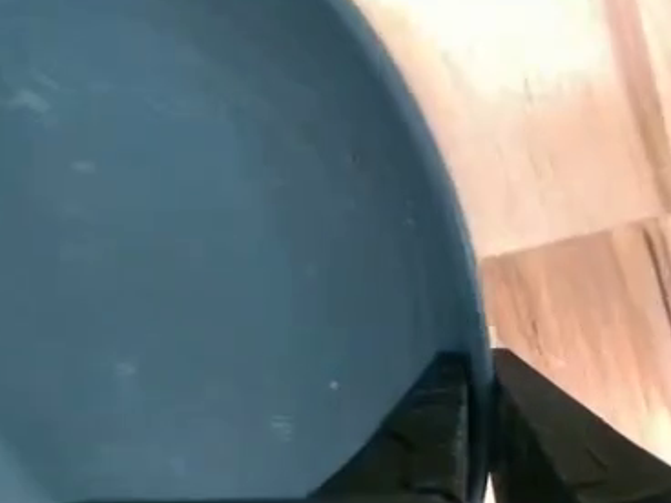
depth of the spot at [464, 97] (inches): 4.9
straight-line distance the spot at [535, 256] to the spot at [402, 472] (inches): 2.9
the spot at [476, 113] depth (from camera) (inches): 4.9
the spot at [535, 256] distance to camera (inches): 4.8
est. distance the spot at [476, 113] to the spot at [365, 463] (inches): 3.3
